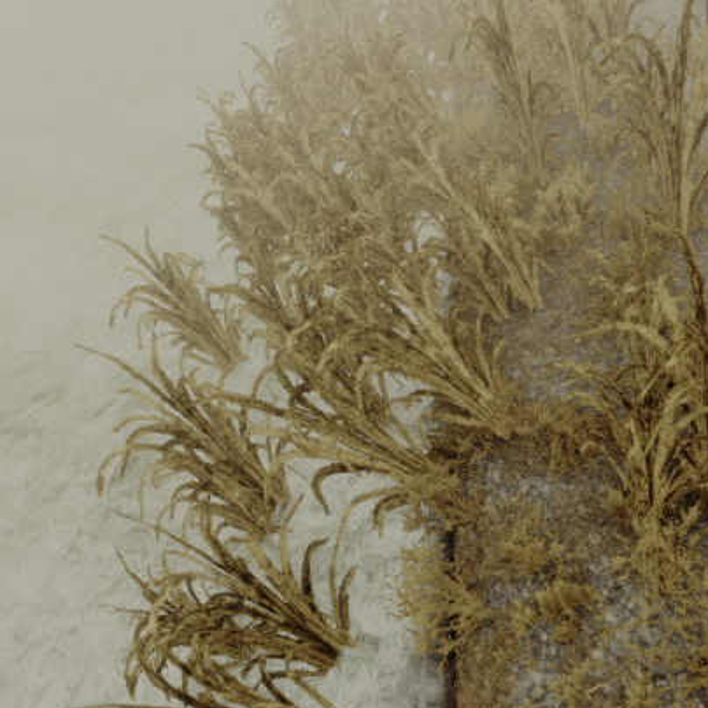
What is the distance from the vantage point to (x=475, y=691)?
9.82 ft

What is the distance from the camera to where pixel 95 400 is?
6.92m

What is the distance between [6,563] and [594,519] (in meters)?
5.22

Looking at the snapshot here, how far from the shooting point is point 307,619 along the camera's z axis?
3.20 meters

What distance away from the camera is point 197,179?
10.4m

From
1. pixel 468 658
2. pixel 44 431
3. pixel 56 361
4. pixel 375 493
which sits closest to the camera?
pixel 468 658

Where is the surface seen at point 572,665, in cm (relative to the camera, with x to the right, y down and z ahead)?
(109, 152, 276)

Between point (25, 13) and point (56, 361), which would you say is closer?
point (56, 361)

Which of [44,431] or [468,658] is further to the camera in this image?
[44,431]

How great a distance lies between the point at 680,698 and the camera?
2470 mm

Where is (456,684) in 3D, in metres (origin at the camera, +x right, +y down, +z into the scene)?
(0.58, 1.75, 3.11)

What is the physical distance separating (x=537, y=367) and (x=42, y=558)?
463 cm

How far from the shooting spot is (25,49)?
110 ft

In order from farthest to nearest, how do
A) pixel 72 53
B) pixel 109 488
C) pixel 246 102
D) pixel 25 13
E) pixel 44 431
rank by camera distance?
1. pixel 25 13
2. pixel 72 53
3. pixel 246 102
4. pixel 44 431
5. pixel 109 488

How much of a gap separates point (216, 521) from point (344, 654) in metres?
1.82

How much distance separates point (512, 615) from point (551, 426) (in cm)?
103

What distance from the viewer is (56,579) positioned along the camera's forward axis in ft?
17.4

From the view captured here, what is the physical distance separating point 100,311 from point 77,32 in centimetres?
3075

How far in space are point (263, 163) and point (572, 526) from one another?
4584mm

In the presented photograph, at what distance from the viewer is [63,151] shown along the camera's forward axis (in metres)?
15.2

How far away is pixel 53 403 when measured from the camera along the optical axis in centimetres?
724

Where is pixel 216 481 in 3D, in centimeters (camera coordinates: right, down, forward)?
(-83, 78, 379)
